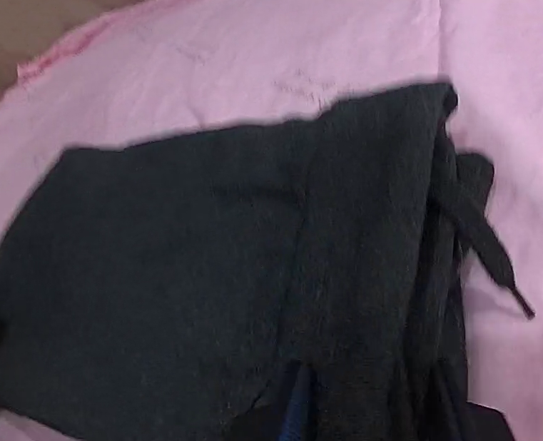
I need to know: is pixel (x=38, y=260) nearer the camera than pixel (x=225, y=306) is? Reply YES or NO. NO
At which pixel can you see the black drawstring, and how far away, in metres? (x=487, y=254), 0.137m
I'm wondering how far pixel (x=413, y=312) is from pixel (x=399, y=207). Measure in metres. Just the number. 0.033
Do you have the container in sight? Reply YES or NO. NO
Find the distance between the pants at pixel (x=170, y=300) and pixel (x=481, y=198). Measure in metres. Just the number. 0.132
